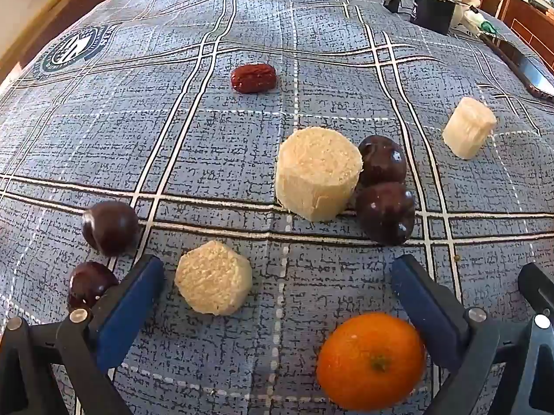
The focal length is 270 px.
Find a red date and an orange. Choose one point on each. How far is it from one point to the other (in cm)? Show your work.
Red date: at (253, 77), depth ≈ 17.3 cm
Orange: at (373, 358), depth ≈ 6.6 cm
Gap in the image plane ≈ 13.1 cm
Depth gap = 17.3 − 6.6 = 10.7 cm
Total distance = √(gap in the image plane² + depth gap²) = √(13.1² + 10.7²) = 16.9 cm
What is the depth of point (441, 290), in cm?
7.4
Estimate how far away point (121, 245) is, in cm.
10.2
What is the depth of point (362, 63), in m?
0.210
